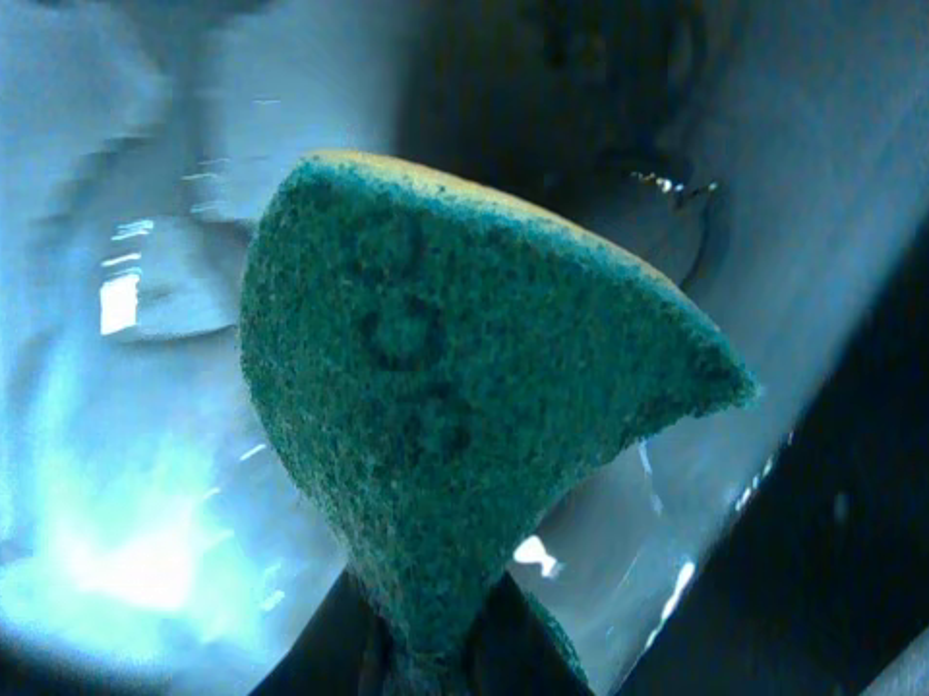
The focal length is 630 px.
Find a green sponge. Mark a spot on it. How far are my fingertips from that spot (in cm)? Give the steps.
Where the fingertips would meet: pixel (418, 571), depth ≈ 9.5 cm
Green sponge: pixel (479, 348), depth ≈ 6.6 cm
Forward = object depth − fingertip depth = 6.6 − 9.5 = -2.9 cm
Right of the fingertips ≈ 0.7 cm
Down from the fingertips ≈ -3.4 cm
Distance = √(forward² + right² + down²) = √((-2.9)² + 0.7² + (-3.4)²) = 4.5 cm
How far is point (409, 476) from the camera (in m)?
0.07
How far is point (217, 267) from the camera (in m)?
0.12
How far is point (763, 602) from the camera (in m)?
0.12
